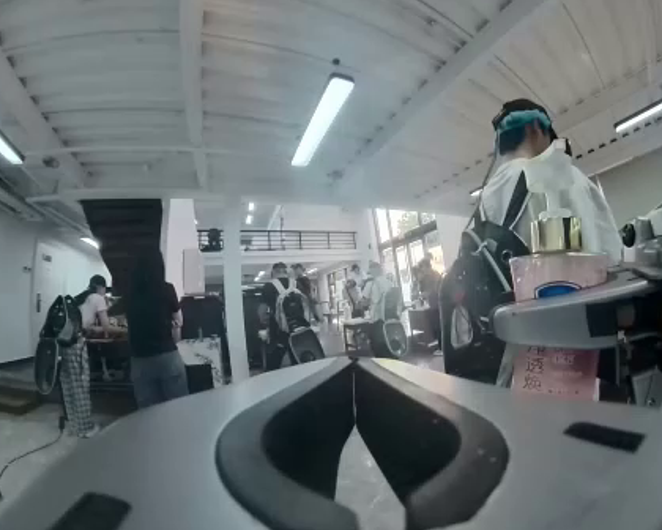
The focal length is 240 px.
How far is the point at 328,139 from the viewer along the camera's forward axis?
259.6 cm

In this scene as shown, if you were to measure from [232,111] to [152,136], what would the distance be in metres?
1.047

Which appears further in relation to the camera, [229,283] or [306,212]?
[306,212]

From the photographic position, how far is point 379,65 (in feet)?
5.160

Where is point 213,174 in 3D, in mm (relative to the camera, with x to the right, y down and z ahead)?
(-1699, -1263, 3127)

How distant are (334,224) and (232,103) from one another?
3768 millimetres

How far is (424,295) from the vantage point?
381.3 cm

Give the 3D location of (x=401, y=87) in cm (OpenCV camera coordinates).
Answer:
(62.6, -164.7, 181.0)

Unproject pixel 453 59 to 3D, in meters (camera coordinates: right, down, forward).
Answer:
(0.985, -1.705, 1.411)

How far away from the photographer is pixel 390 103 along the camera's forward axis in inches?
79.47

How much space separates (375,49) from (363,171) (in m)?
1.775

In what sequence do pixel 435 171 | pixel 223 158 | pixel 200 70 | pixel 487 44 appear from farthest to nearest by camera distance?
1. pixel 435 171
2. pixel 223 158
3. pixel 200 70
4. pixel 487 44

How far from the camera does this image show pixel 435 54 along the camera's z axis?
4.618 ft

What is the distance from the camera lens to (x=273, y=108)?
202.8cm

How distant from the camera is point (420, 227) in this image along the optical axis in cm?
475.8

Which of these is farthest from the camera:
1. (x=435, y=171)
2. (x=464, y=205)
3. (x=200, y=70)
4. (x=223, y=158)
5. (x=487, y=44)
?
(x=464, y=205)

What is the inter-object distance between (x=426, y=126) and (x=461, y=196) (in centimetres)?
235.5

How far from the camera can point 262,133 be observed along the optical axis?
2389mm

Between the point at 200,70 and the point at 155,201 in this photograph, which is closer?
the point at 200,70

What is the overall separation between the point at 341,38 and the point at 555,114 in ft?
9.024

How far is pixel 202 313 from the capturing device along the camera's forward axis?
10.288 feet

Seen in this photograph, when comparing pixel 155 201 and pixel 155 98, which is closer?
pixel 155 98

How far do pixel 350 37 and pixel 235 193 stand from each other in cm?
256.3
